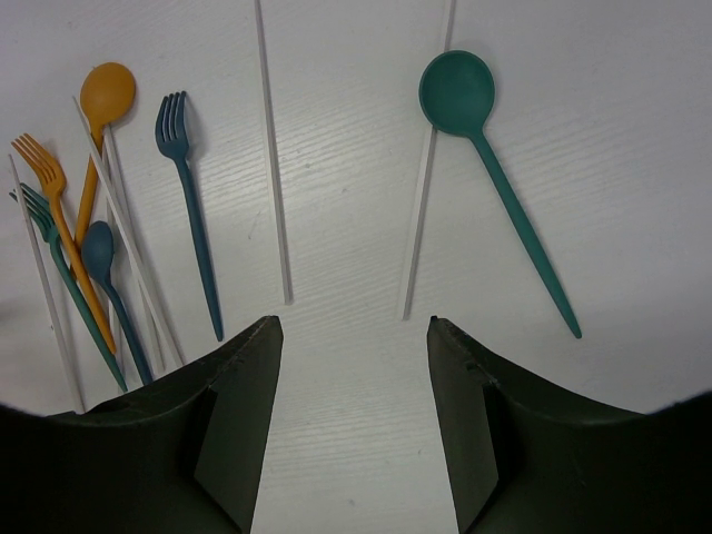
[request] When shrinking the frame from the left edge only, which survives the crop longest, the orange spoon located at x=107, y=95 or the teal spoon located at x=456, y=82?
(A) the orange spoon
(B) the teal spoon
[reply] (B) the teal spoon
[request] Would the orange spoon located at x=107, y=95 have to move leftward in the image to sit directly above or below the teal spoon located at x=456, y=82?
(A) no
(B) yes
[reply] (A) no
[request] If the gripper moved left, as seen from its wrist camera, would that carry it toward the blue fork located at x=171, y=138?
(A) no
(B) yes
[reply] (B) yes
